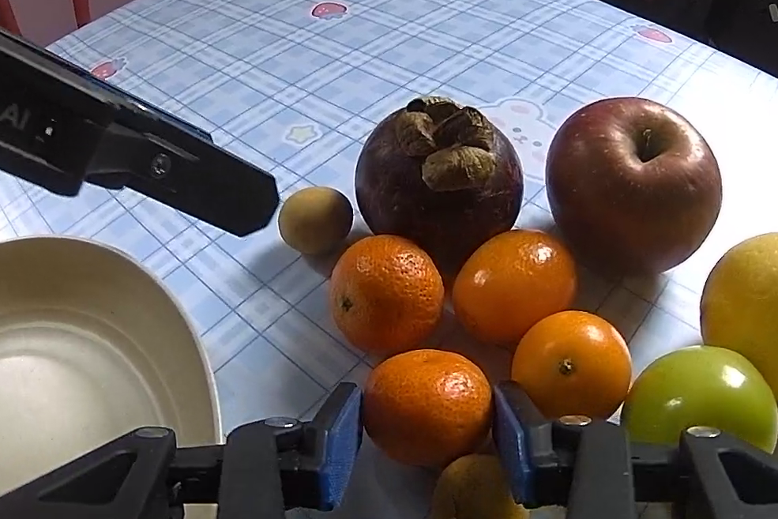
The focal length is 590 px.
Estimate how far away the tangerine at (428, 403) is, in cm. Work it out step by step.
True size ≈ 2.8 cm
Edges: (426, 467), (430, 349)
Size in pixels = sqrt((430 - 426)^2 + (467 - 349)^2) = 118 px
Distance from the camera = focal length * true size / size in pixels = 590 * 2.8 / 118 = 14.0 cm
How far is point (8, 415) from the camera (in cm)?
17.1
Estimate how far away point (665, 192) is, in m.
0.18
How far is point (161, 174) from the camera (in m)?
0.12
